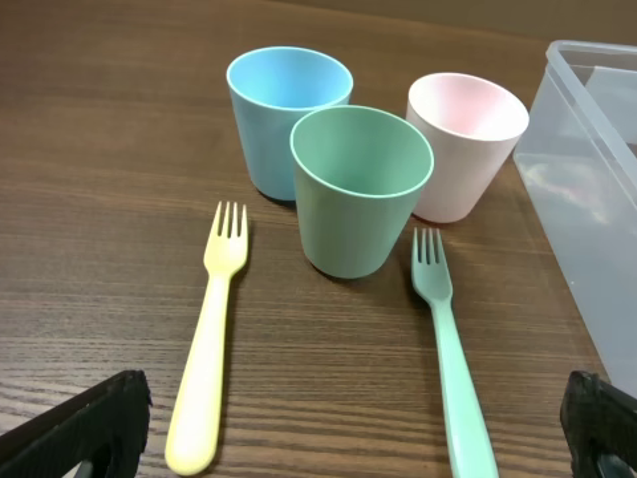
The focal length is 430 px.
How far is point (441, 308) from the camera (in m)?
0.256
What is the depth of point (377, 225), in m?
0.220
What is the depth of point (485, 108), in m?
0.297
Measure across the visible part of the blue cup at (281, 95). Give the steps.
Physical size ≈ 8.6 cm
Edge pixels: (245, 161), (307, 49)
Size in the image = √((307 - 245)² + (161 - 49)²) = 128 px
